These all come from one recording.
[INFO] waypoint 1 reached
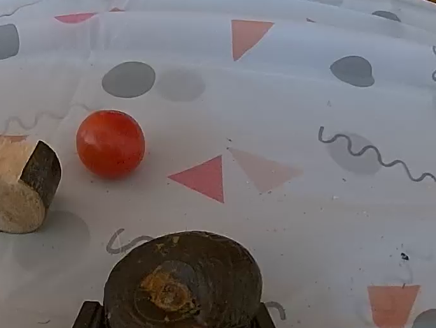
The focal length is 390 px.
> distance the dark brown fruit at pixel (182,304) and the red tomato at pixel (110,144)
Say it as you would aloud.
seventy-nine millimetres
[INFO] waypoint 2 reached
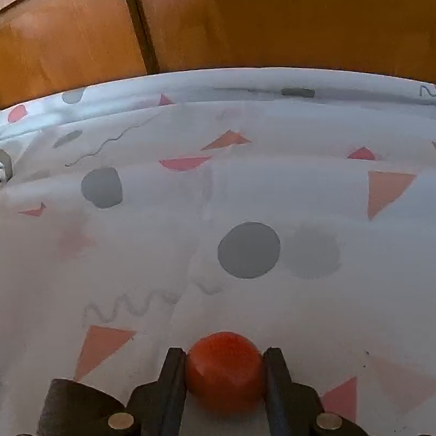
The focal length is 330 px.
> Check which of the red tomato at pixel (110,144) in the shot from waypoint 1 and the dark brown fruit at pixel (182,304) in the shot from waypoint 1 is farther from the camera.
the red tomato
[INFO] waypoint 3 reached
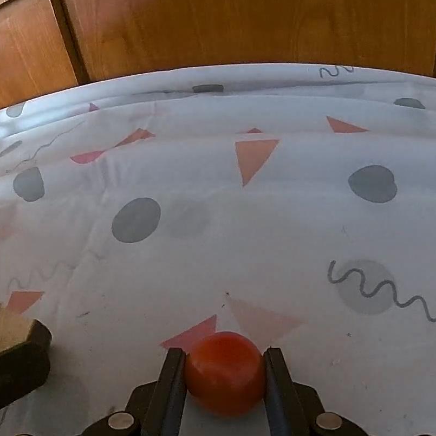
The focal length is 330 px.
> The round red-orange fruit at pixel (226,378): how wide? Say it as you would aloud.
twenty-eight millimetres
